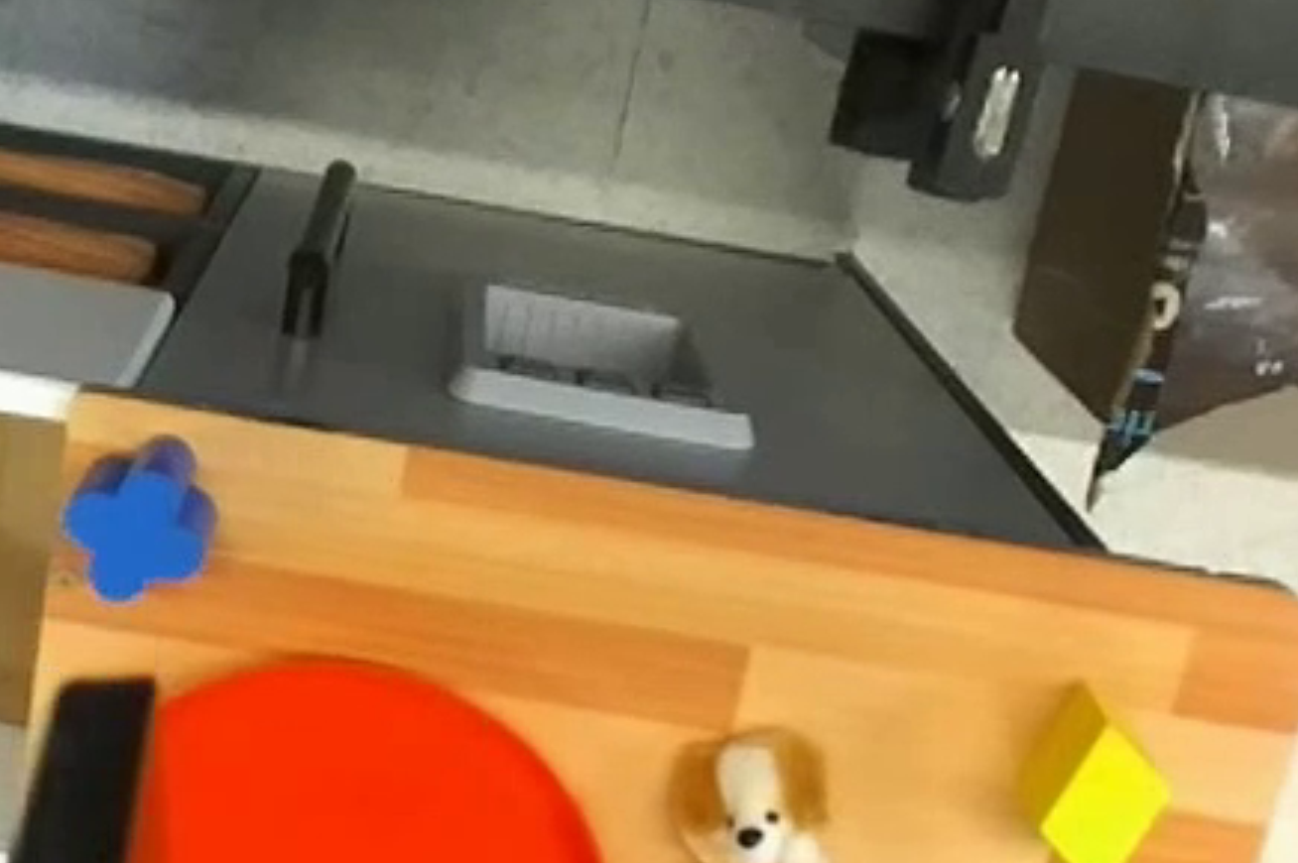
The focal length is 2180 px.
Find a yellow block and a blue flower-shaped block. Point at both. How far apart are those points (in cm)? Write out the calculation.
Yellow block: at (1094, 793), depth ≈ 64.7 cm
Blue flower-shaped block: at (141, 522), depth ≈ 64.8 cm
Offset in the image plane ≈ 29.4 cm
Depth offset = 64.8 - 64.7 = 0.1 cm
Distance = √(offset in the image plane² + depth offset²) = √(29.4² + 0.1²) = 29.4 cm
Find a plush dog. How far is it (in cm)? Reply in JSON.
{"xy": [757, 834], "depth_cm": 66.9}
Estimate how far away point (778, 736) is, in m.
0.69
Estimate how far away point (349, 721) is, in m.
0.70
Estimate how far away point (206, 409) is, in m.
0.68
